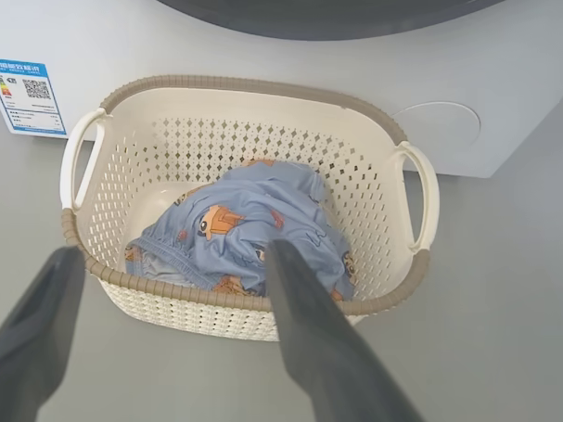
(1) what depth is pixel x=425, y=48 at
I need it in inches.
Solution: It's 16.3 inches away.
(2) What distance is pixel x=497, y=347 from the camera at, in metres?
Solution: Roughly 0.481 metres.
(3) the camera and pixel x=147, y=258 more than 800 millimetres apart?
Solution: no
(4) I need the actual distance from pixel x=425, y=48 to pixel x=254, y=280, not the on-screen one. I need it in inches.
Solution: Around 9.7 inches, point to point.
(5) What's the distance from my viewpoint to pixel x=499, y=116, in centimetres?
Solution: Roughly 48.9 centimetres from the viewpoint.
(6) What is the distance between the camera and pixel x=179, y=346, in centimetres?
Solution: I'd estimate 41.7 centimetres.
